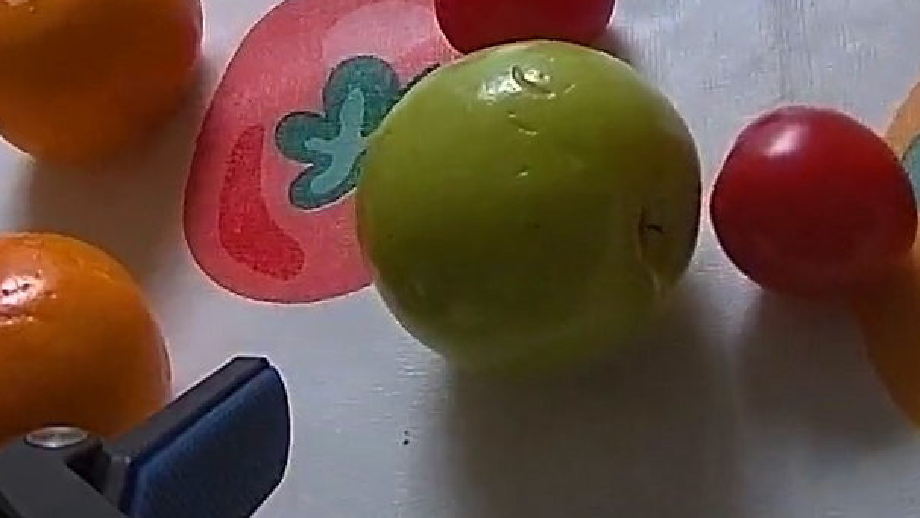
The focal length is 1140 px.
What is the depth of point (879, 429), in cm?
17.3
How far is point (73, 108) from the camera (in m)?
0.226
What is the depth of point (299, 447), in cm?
19.5
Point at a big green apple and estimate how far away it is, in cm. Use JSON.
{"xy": [530, 205], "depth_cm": 16.4}
